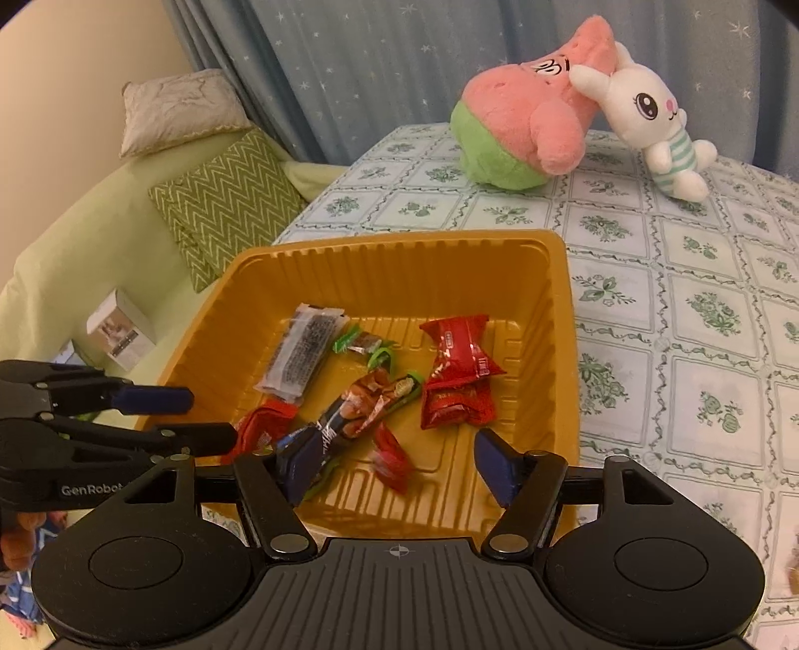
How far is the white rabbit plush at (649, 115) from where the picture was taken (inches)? 9.9 in
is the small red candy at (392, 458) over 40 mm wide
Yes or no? no
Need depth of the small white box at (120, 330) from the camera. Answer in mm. 842 mm
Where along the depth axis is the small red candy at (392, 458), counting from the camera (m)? 0.213 m
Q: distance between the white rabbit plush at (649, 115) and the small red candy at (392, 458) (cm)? 38.7 cm
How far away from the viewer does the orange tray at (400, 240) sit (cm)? 26.0 cm
